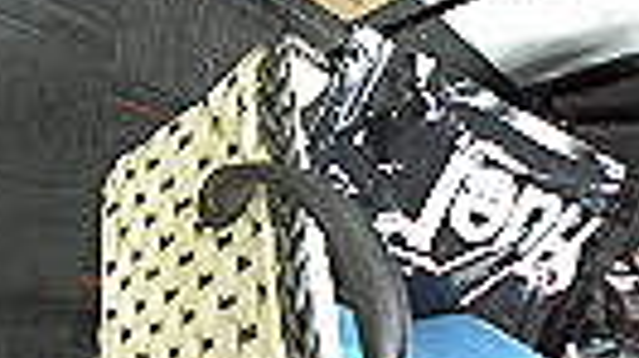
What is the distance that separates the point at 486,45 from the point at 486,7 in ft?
0.748

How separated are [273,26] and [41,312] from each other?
2.729 ft

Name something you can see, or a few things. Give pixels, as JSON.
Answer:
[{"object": "cream woven basket", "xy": [200, 316]}, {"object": "glossy black bag", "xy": [467, 210]}]

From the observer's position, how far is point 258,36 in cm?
108.3

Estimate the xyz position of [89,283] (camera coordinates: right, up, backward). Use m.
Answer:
(-0.389, -0.176, -0.695)

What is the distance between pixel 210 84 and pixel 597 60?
5.026 ft

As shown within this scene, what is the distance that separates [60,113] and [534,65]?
1732mm

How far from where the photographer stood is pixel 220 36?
992 mm

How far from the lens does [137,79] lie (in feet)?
2.706

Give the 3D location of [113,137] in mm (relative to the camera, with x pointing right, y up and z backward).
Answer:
(-375, 75, -768)

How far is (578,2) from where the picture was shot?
1473mm

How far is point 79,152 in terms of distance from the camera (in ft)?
2.349

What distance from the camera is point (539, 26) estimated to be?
1591 mm

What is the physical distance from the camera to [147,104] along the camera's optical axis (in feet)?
2.728

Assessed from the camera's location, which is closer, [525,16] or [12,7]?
[12,7]

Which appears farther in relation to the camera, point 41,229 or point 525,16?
point 525,16

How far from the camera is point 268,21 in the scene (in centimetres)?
111.1

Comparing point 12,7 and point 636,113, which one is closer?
point 12,7
